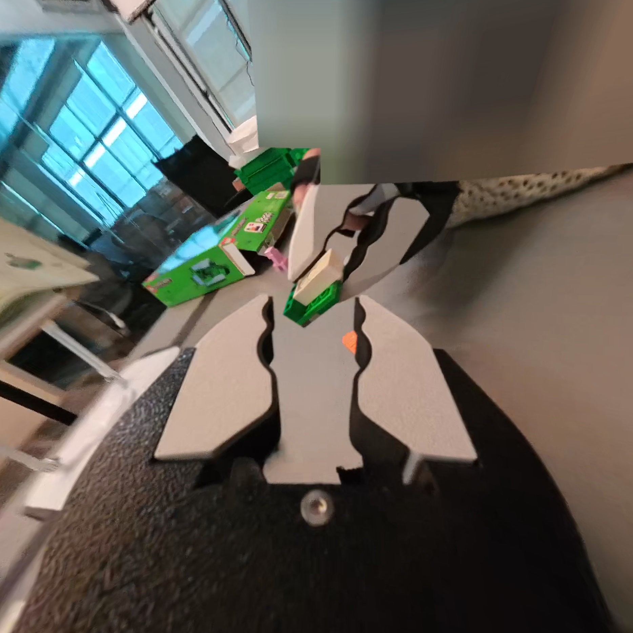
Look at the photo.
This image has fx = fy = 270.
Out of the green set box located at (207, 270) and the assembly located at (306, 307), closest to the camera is the assembly.
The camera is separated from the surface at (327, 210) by 15.6 centimetres.
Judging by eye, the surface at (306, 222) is 15.4 centimetres from the camera.
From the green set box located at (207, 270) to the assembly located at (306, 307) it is 41.6 centimetres.
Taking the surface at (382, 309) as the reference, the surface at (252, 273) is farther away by 36.1 centimetres.
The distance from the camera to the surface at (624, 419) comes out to 12.4 centimetres.
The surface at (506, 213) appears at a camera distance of 25.5 centimetres.
